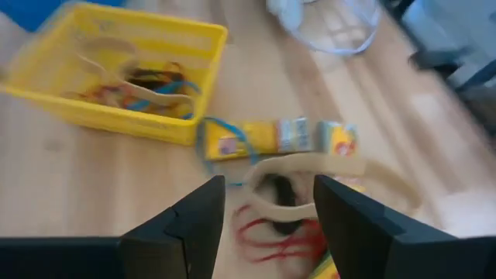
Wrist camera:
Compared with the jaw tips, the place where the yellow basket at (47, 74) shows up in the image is higher.
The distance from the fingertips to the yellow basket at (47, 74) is 0.225 m.
